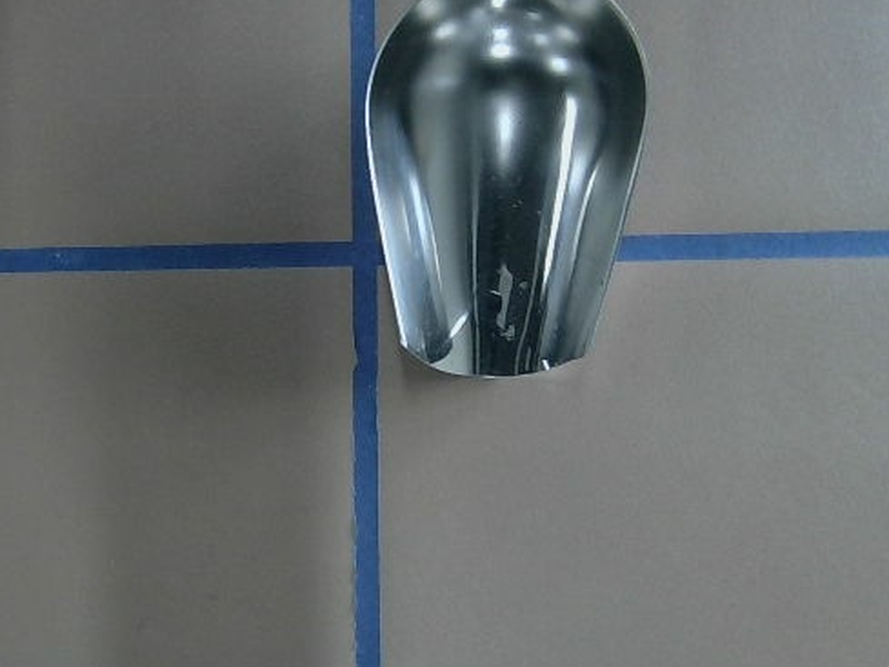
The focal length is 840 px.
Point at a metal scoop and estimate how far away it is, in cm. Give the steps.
Position in the image: (506, 168)
Opposite edges: (366, 127), (644, 127)
Span in the image = 644 − 366 = 278 px
Real span ≈ 9.6 cm
Distance = focal length × real span / span in the image = 840 × 9.6 / 278 = 29.0 cm
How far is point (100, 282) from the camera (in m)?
0.35
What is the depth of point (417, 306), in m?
0.31
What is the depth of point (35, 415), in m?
0.35
